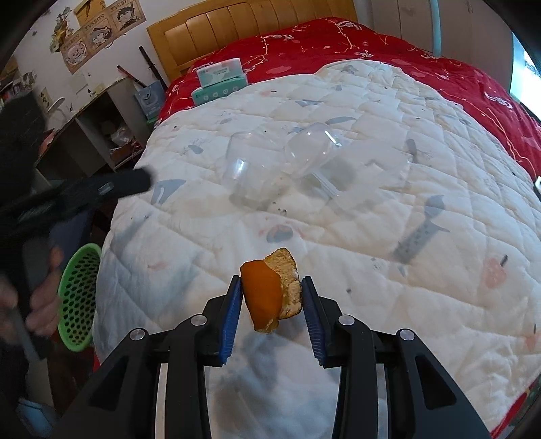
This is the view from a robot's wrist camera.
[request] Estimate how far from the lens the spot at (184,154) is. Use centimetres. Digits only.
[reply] 27.9
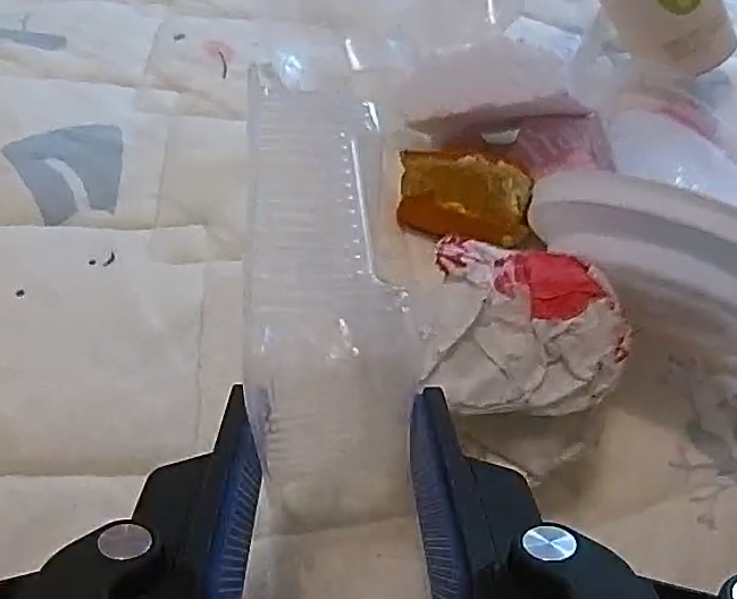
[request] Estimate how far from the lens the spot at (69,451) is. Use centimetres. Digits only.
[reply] 14.7
